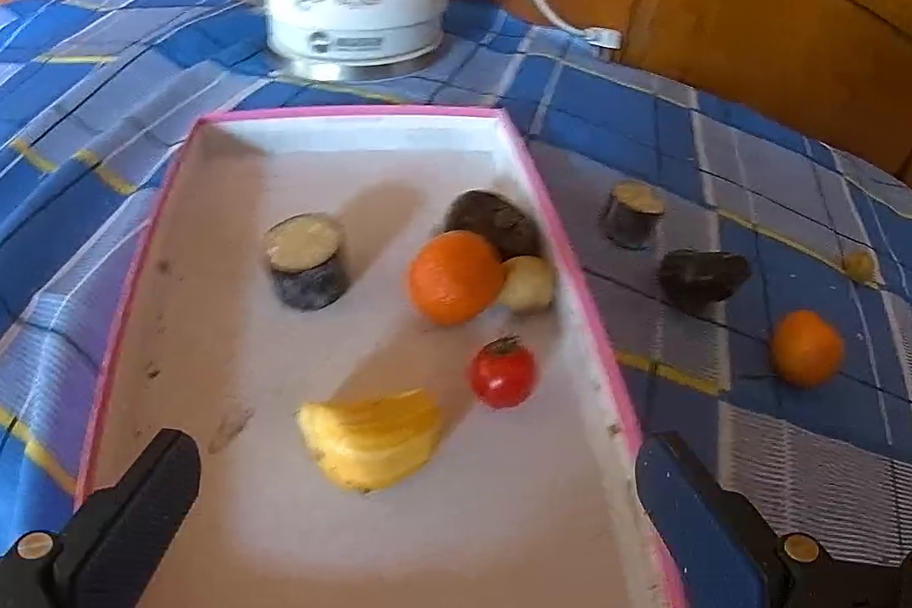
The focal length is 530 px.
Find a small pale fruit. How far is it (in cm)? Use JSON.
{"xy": [528, 282], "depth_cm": 22.3}
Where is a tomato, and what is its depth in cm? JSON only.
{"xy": [503, 372], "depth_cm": 18.9}
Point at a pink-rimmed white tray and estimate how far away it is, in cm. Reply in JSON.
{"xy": [600, 357], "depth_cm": 19.2}
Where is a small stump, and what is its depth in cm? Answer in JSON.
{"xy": [632, 212], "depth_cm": 27.0}
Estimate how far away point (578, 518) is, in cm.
17.3
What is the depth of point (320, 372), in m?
0.21
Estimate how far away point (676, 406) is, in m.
0.21
